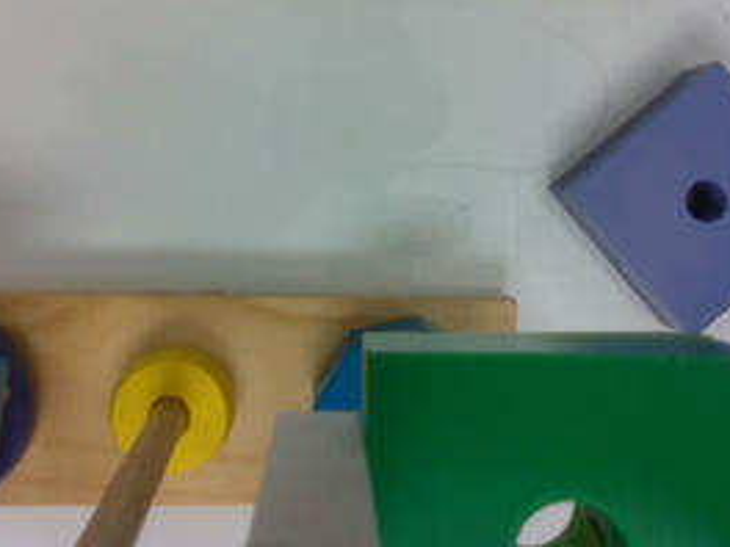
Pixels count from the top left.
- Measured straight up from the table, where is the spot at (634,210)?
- 2.7 cm
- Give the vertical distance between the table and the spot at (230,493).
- 1.8 cm
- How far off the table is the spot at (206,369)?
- 3.2 cm
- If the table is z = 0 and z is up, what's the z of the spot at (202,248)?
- 0.0 cm
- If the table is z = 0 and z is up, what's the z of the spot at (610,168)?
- 2.6 cm
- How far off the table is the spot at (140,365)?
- 3.3 cm
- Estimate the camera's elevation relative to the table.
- 35.9 cm
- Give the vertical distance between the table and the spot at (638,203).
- 2.6 cm
